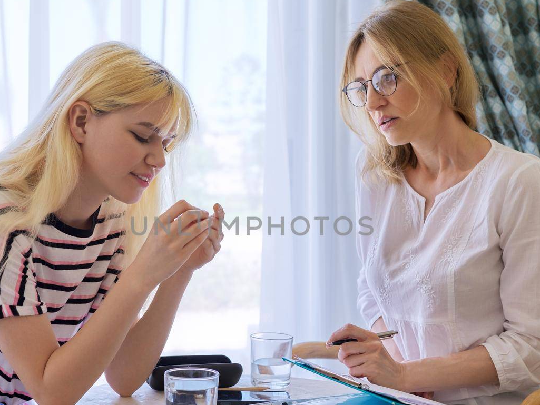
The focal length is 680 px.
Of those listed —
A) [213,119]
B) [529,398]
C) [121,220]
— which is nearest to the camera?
[529,398]

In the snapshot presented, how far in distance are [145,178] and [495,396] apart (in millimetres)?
878

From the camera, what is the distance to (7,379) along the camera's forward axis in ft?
4.24

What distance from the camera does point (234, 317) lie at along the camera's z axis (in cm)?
236

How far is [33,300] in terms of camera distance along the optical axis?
119cm

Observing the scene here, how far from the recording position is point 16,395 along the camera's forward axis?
4.37 ft

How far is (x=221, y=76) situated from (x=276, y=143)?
301 millimetres

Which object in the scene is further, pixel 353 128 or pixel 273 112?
pixel 273 112

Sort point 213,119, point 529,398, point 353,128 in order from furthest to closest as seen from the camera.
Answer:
point 213,119, point 353,128, point 529,398

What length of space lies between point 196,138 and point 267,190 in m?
0.31

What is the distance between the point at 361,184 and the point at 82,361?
0.95 m

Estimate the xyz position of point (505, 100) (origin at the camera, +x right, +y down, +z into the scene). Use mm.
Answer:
(818, -353, 2393)

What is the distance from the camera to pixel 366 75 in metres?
1.62

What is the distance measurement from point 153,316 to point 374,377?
18.4 inches

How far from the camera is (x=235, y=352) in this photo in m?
2.35

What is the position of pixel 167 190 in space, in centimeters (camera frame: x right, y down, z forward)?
(-25, -3, 166)

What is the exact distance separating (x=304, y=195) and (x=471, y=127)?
2.95 ft

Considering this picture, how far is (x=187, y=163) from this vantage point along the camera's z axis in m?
2.29

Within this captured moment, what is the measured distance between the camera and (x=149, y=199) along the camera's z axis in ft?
5.23

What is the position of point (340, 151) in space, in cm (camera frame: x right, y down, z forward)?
(26, -19, 252)

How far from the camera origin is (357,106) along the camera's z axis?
5.58 feet

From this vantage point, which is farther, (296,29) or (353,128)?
(296,29)

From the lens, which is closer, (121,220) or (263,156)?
(121,220)
